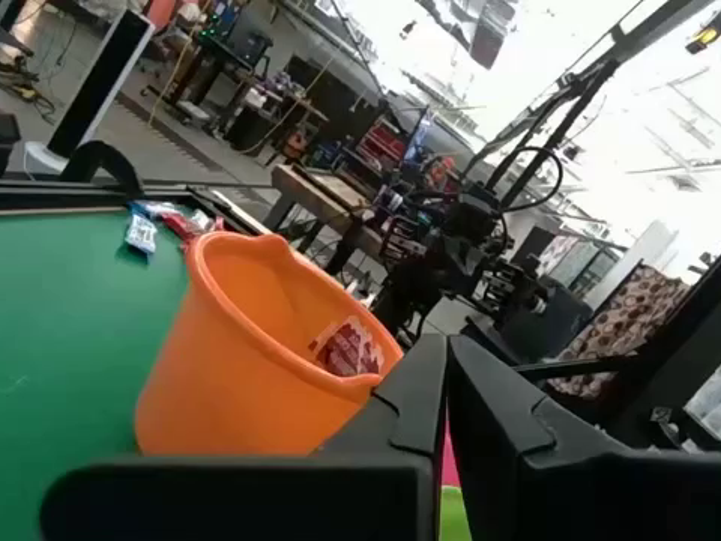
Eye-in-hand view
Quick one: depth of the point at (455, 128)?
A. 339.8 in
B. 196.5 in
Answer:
B
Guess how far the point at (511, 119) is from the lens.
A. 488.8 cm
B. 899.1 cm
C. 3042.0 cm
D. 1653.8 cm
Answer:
A
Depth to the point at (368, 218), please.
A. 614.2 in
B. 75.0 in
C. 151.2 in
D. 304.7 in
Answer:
B
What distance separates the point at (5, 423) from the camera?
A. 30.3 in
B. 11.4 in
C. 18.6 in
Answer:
B
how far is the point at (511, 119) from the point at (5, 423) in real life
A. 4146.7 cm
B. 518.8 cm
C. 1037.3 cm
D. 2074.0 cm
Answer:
B
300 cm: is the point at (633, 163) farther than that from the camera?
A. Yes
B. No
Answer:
A
